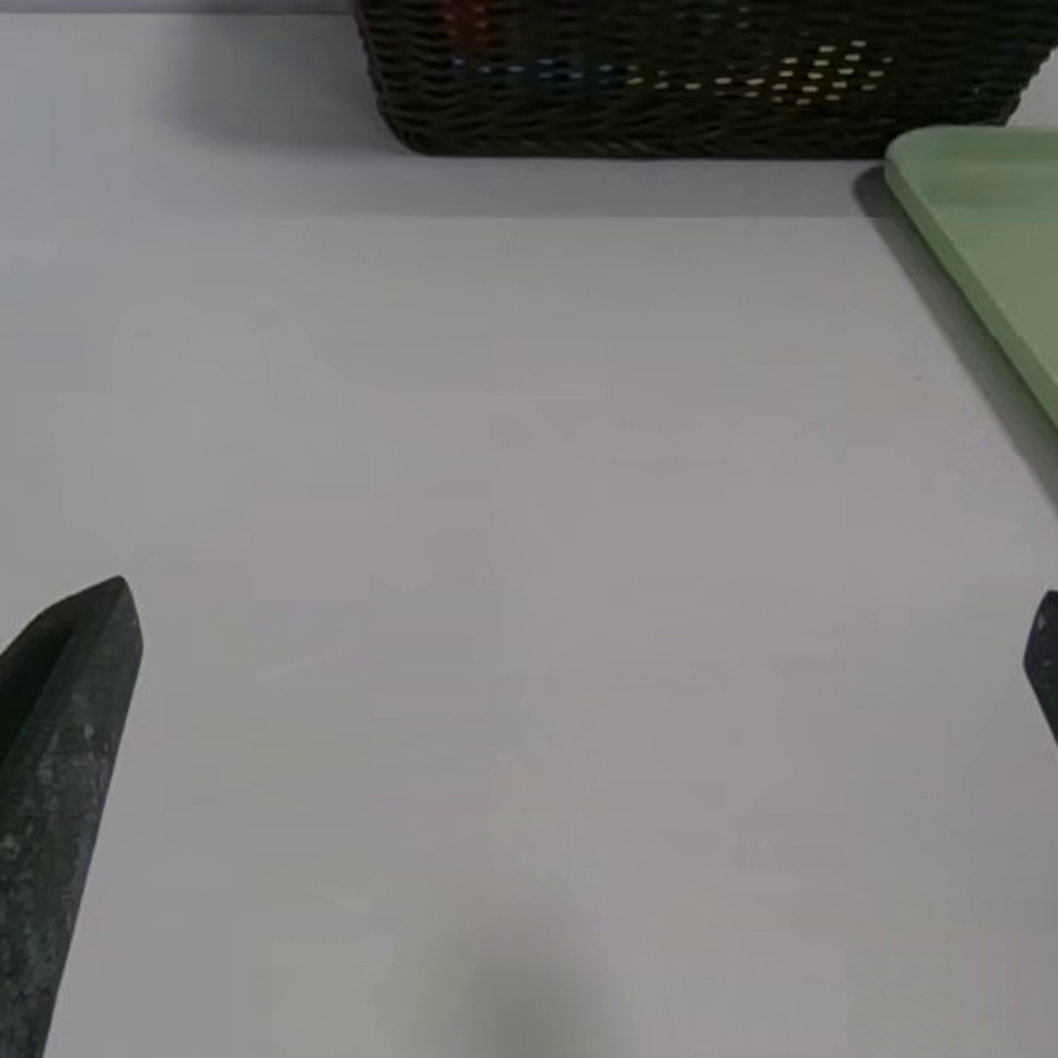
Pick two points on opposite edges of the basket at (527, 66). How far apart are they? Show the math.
Physical size ~ 23.6 cm
Edge pixels: (372, 69), (1036, 69)
Size in pixels = 1036 - 372 = 664 px
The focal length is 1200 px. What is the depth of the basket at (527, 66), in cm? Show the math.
Distance = focal length * physical size / size in pixels = 1200 * 23.6 / 664 = 42.7 cm
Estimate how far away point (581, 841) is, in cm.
22.2
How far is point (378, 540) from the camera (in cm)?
28.1
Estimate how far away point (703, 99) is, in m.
0.424
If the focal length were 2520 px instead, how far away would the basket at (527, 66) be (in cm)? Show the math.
Distance = focal length * physical size / size in pixels = 2520 * 23.6 / 664 = 89.6 cm
